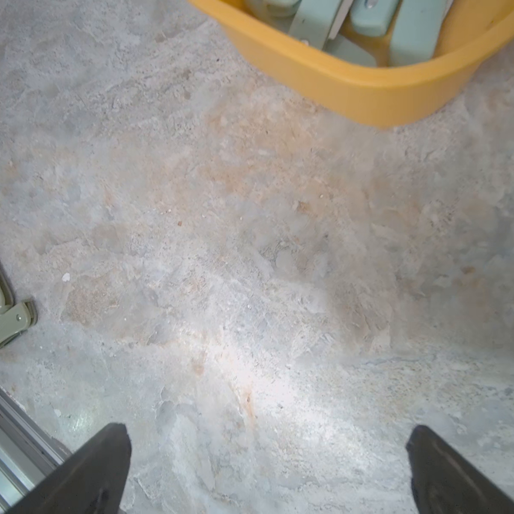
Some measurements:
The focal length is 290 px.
[INFO] lateral correction for the yellow tub at pixel (x=373, y=93): Right.
[INFO] vertical fingertip jog to the yellow tub at pixel (x=373, y=93) in wrist frame: Up 95 mm.
[INFO] depth to the yellow tub at pixel (x=373, y=93): 106 mm.
